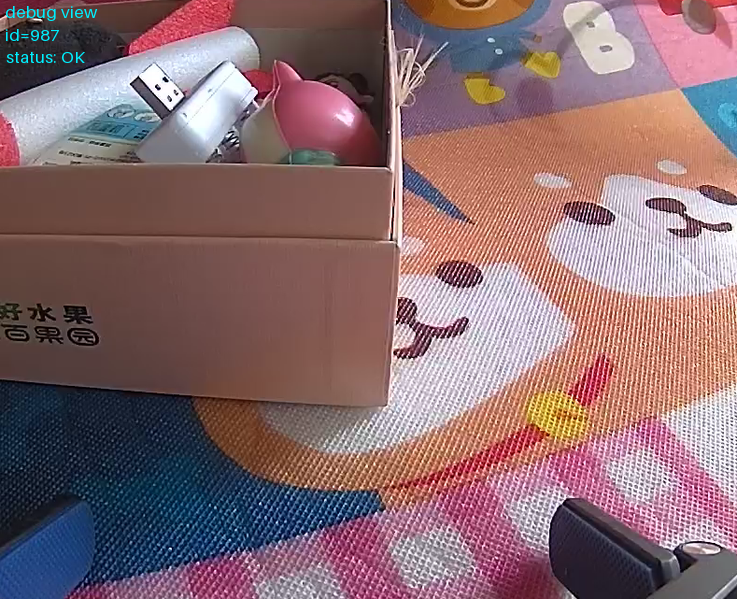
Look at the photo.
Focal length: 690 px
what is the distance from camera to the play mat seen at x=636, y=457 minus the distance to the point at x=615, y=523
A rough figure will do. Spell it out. six centimetres
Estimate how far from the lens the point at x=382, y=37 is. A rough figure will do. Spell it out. thirty-one centimetres
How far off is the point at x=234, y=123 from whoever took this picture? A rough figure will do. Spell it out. nineteen centimetres
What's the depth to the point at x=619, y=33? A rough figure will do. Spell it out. thirty-nine centimetres
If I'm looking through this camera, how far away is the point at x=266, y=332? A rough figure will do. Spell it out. seventeen centimetres
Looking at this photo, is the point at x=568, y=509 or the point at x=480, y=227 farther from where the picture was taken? the point at x=480, y=227
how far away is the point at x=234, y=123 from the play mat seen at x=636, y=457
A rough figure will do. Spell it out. fourteen centimetres
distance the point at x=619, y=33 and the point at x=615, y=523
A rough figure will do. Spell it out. thirty-six centimetres
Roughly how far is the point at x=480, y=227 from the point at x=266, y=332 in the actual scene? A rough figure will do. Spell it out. thirteen centimetres
